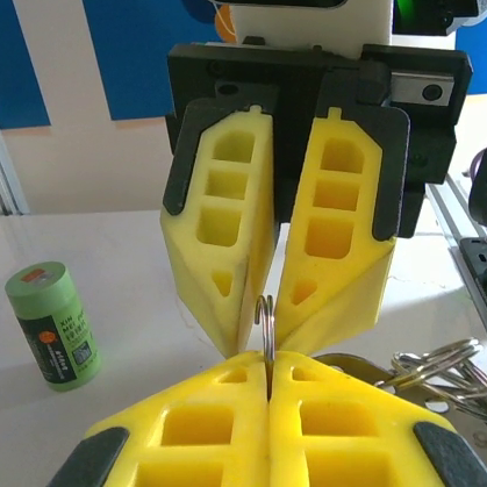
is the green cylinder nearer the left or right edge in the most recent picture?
left
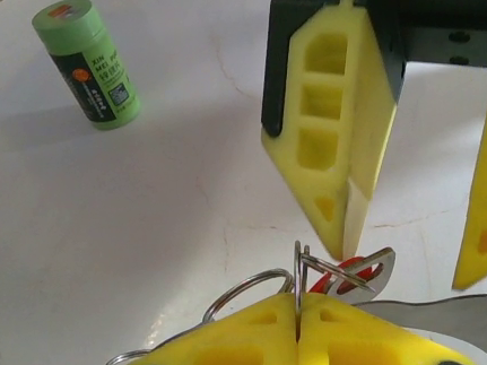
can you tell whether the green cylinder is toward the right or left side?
left
